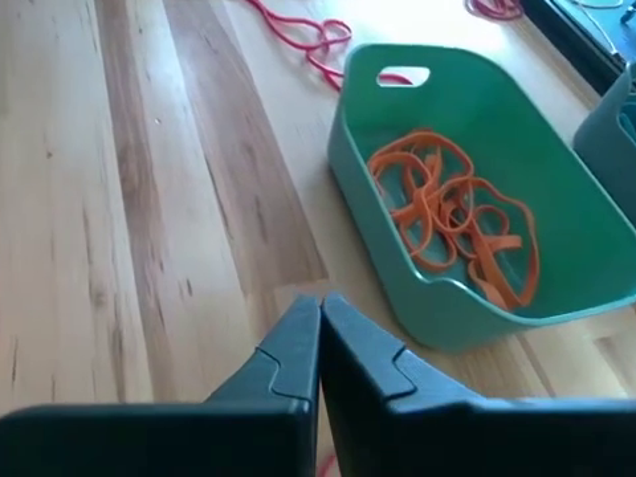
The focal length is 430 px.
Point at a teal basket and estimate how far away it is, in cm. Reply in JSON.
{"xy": [469, 104], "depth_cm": 25.2}
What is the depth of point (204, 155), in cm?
22.9
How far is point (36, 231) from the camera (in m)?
0.183
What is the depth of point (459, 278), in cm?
22.1
